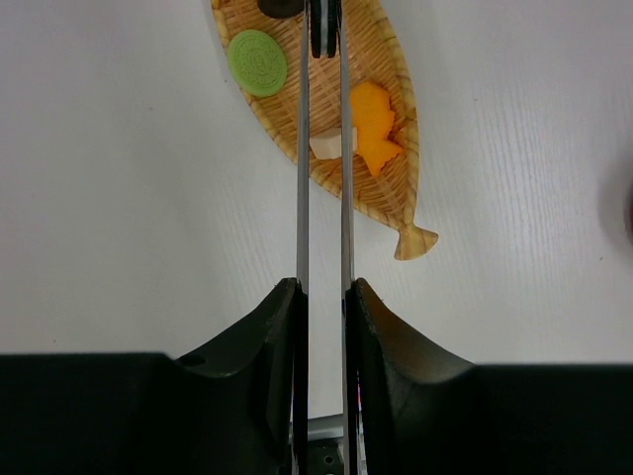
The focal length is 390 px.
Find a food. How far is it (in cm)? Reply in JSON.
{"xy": [372, 114], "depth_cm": 26.6}
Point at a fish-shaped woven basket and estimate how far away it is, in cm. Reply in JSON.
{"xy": [386, 197], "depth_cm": 27.3}
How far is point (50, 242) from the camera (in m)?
0.346
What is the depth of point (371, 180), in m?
0.282
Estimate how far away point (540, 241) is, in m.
0.302
